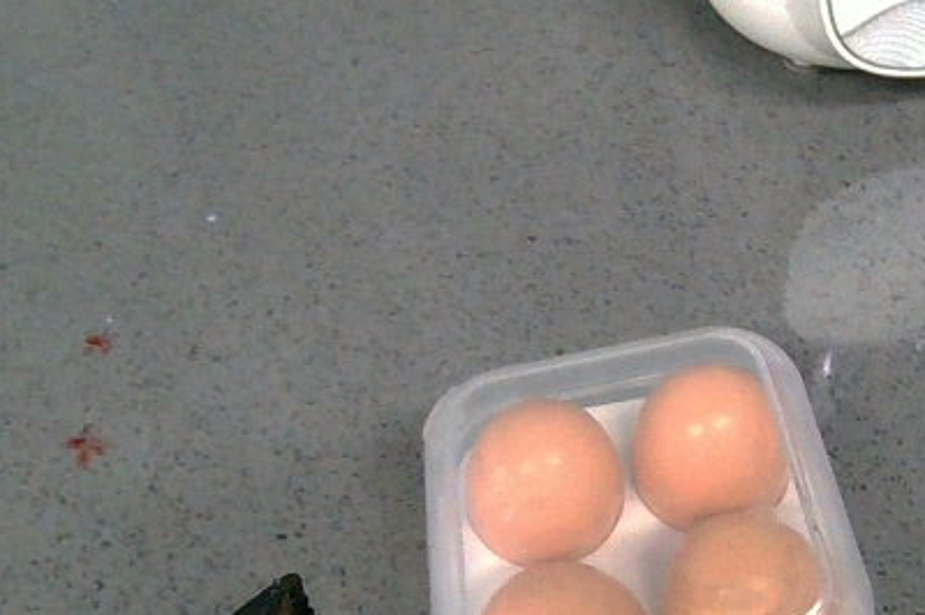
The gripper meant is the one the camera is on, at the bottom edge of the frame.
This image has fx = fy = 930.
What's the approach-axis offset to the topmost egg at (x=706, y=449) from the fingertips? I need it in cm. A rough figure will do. That'd be 11cm.
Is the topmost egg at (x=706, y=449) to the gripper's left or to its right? I'd say right.
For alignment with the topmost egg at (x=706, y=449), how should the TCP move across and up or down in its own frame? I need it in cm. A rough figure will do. The gripper should go 2cm right and 5cm down.
